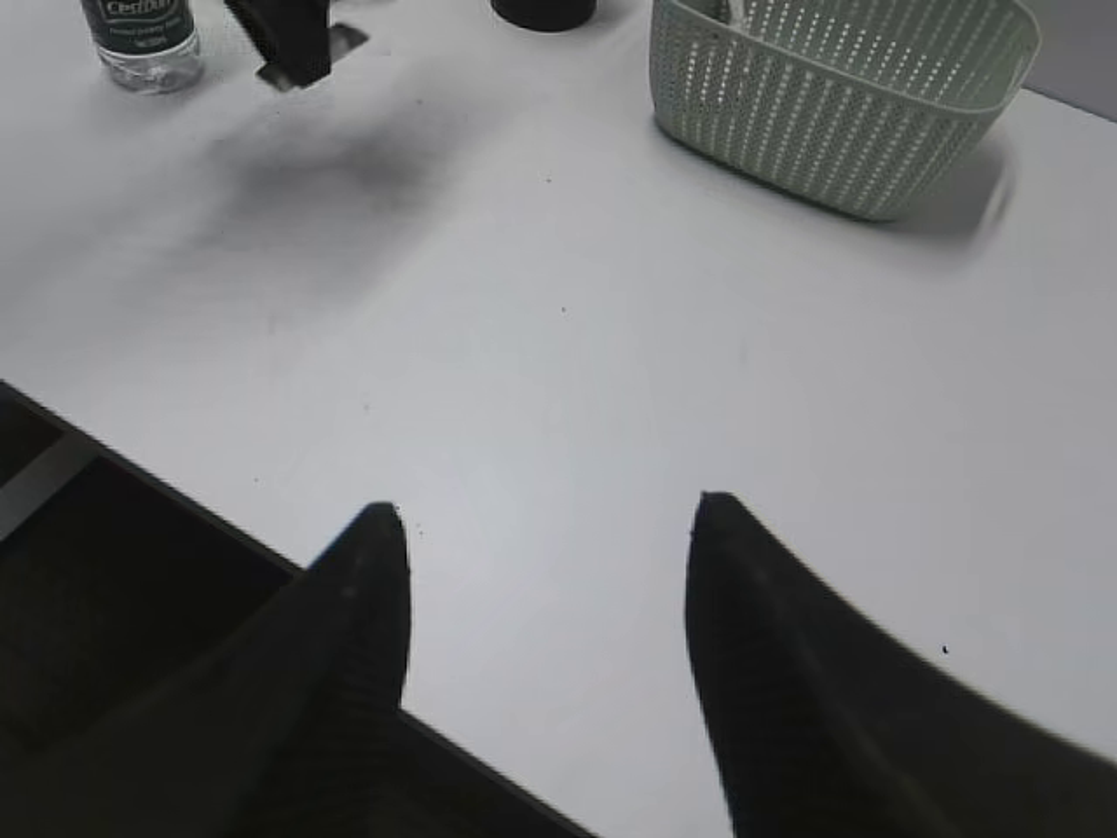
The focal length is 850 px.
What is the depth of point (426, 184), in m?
0.49
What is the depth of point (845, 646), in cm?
8.2
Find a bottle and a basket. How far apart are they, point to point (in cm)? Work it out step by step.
Bottle: at (142, 35), depth: about 49.8 cm
Basket: at (838, 89), depth: about 44.1 cm
Offset in the image plane: about 38.7 cm
Depth offset = 49.8 - 44.1 = 5.7 cm
Total distance = sqrt(offset in the image plane^2 + depth offset^2) = sqrt(38.7^2 + 5.7^2) = 39.1 cm
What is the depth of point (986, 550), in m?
0.38
